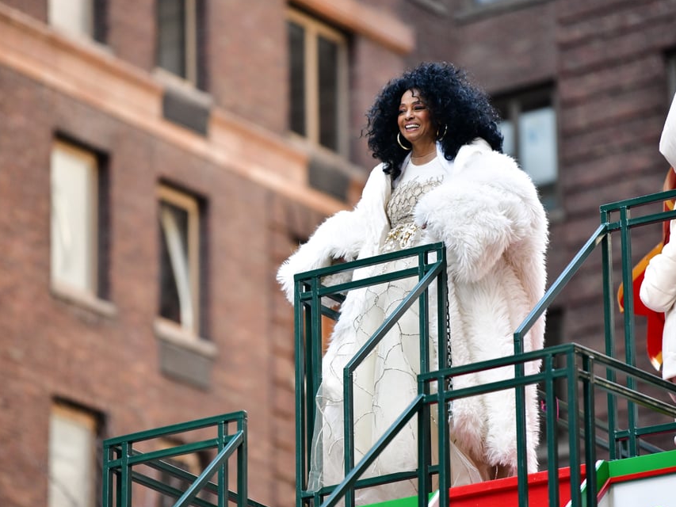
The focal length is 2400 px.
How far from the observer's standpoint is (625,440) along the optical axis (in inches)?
422

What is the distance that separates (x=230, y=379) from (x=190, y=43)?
4.17 metres

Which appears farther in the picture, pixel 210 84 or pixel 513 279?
pixel 210 84

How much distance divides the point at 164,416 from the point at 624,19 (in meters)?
8.58

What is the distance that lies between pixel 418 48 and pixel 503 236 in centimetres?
2249

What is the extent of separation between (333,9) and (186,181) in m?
3.90

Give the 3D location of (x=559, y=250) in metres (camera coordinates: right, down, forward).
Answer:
(2.89, -0.04, 31.45)

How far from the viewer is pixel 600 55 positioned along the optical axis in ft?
104

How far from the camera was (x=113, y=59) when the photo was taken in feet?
91.1

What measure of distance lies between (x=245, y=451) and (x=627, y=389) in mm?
1971

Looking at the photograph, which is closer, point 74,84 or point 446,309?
point 446,309

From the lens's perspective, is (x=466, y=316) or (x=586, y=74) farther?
(x=586, y=74)

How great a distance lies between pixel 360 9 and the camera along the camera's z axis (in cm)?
3173

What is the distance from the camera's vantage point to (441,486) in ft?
30.8

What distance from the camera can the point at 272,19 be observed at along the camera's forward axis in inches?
1196

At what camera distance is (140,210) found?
27755mm

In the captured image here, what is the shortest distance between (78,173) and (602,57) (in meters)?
7.97

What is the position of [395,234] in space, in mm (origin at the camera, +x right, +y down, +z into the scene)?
(270, -92, 11361)

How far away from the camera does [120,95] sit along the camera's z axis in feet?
91.9

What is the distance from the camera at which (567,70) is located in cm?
3192

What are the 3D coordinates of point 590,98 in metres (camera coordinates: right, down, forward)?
(3.32, -2.04, 31.67)
